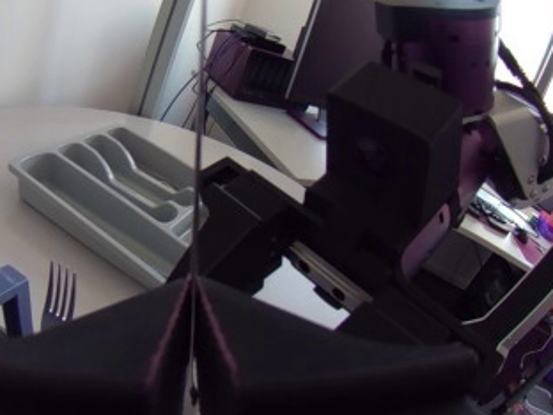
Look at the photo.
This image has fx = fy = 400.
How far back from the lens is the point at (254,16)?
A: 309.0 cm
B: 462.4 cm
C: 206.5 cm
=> C
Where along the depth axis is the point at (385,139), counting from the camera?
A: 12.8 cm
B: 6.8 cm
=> A
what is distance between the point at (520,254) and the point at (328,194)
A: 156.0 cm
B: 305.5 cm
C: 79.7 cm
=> A
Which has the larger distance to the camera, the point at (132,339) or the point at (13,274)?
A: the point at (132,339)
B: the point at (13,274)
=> B
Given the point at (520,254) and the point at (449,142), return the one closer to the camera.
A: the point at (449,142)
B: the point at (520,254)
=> A
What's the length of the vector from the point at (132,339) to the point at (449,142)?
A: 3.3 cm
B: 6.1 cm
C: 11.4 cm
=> C
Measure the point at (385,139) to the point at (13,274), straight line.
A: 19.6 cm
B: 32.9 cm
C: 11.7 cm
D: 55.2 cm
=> A
